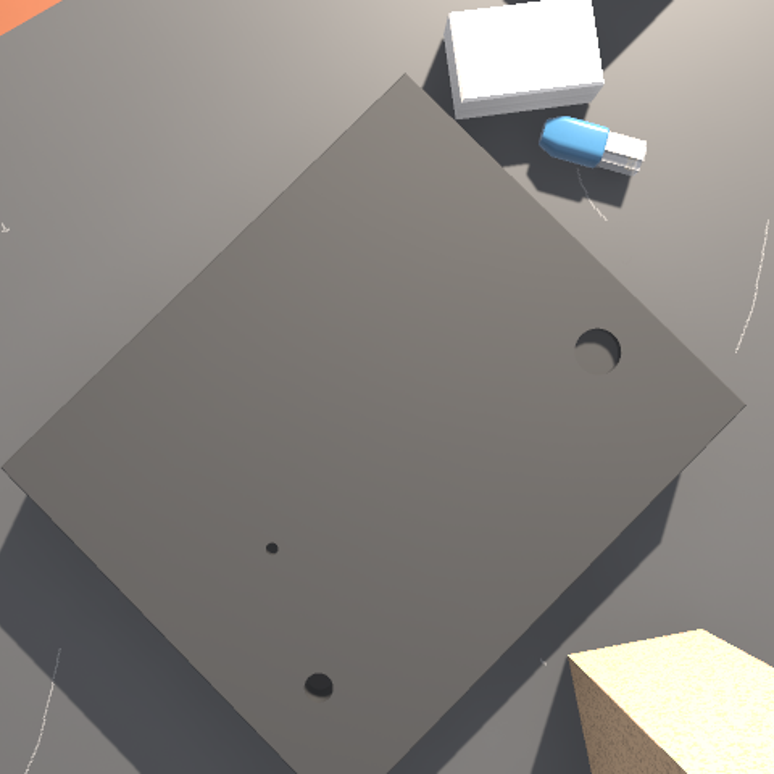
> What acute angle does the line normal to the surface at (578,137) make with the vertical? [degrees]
approximately 1°
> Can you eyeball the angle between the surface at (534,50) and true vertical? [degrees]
approximately 90°
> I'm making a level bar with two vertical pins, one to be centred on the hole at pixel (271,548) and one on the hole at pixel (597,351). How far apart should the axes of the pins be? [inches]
approximately 5.0 inches
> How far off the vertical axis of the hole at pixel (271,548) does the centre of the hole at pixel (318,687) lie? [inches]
approximately 1.9 inches
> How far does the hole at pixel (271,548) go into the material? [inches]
approximately 0.2 inches
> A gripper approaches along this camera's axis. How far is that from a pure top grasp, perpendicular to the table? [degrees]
approximately 4°
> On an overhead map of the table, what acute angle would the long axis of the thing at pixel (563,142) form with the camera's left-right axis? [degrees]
approximately 16°
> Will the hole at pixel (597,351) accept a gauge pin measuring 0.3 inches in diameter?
yes
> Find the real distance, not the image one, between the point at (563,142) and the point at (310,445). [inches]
approximately 5.8 inches
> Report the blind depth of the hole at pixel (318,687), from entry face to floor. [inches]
approximately 0.6 inches
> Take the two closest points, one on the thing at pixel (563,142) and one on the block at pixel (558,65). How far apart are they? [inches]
approximately 0.3 inches
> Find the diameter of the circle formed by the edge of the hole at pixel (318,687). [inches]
approximately 0.4 inches
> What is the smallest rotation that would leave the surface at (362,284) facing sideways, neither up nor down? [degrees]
approximately 90°
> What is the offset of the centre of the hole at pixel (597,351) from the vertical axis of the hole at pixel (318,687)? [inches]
approximately 5.7 inches
